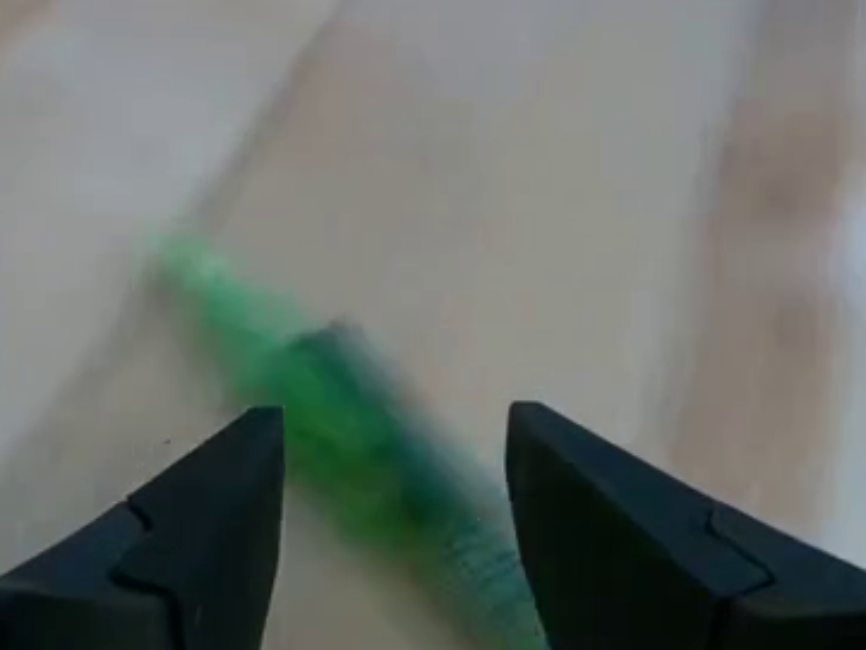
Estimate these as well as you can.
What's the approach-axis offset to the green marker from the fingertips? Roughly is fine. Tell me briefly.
Approx. 1 centimetre.
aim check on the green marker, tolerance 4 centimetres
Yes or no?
Yes.
